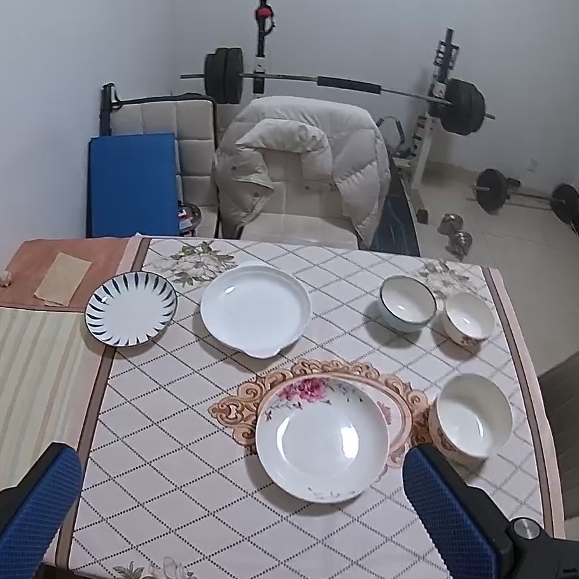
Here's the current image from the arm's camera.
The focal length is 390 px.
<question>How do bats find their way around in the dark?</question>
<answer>Most bats use echolocation, making high-pitched calls and listening for the echoes.</answer>
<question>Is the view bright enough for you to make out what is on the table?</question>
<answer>Yes, the lighting is good enough to see the tableware clearly, though there is some glare on the shiny surfaces.</answer>
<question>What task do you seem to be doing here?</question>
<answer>I seem to be about to arrange or stack the plates and bowls on the table.</answer>
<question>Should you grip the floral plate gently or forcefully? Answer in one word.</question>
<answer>Gently</answer>
<question>Before I do anything, I need to know how wide the blue-striped plate at (x=131, y=311) is. Round it.</question>
<answer>About 7 in.</answer>
